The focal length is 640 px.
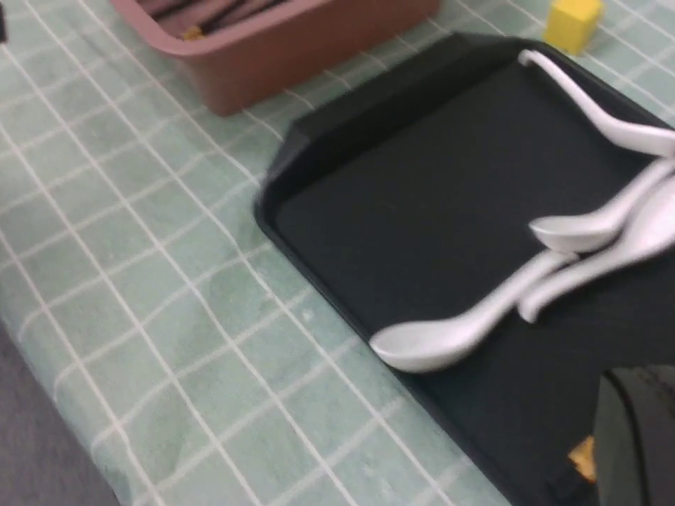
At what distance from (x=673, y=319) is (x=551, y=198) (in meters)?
0.113

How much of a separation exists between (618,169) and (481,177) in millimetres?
100

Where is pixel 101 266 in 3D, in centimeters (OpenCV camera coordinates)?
(-15.2, 0.9, 42.3)

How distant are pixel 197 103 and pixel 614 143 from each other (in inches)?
12.52

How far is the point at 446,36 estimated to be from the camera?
21.46 inches

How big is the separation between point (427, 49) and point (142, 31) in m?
0.213

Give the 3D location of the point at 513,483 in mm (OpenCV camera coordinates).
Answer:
(94, 123, 335)

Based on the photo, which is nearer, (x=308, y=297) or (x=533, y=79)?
(x=308, y=297)

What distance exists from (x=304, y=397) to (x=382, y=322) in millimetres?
65

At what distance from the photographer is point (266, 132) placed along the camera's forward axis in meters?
0.486

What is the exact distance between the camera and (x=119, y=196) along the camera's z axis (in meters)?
0.455

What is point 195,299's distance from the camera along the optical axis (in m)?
0.408

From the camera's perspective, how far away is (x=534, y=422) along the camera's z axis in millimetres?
352

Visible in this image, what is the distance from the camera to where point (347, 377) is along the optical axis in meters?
0.375

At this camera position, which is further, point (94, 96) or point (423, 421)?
point (94, 96)

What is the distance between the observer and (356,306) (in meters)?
0.397

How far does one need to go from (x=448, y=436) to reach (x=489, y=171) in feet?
0.646

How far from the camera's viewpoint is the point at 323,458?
1.152 feet

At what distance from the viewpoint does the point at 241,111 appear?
49.9cm

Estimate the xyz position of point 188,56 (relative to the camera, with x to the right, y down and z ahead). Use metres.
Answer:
(-0.099, -0.131, 0.435)

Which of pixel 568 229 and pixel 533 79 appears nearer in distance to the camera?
pixel 568 229
